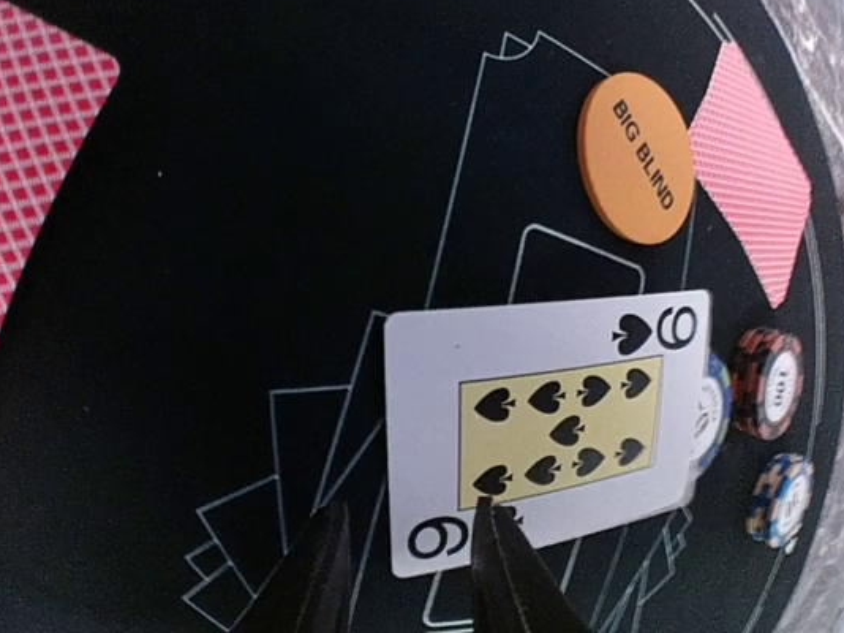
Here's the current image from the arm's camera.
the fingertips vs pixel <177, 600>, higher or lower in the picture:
higher
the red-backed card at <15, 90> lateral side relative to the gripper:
left
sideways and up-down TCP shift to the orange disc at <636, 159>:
right by 62 millimetres / up by 51 millimetres
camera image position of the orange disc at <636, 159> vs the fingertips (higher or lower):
higher
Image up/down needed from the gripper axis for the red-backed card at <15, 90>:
up
